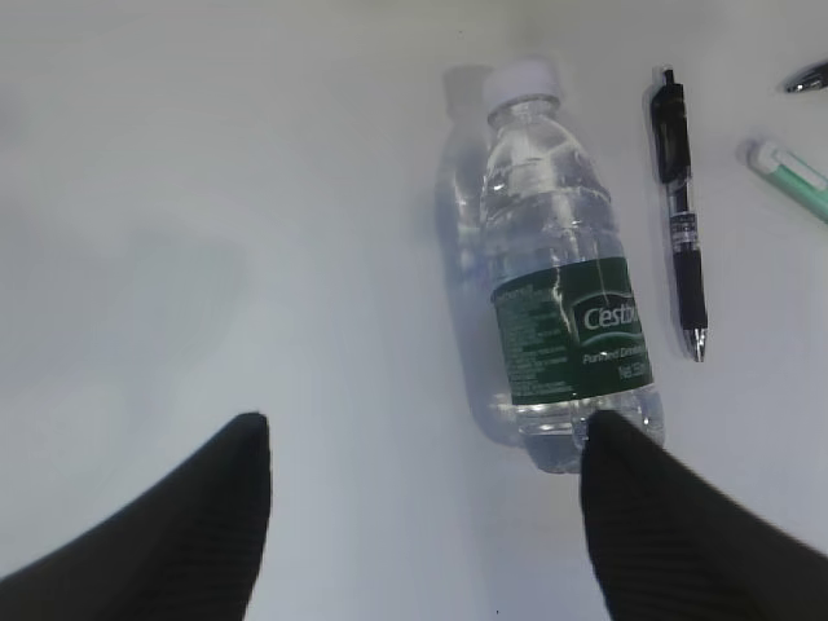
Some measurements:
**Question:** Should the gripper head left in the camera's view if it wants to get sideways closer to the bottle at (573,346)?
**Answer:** no

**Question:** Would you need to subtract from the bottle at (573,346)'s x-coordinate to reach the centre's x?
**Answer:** yes

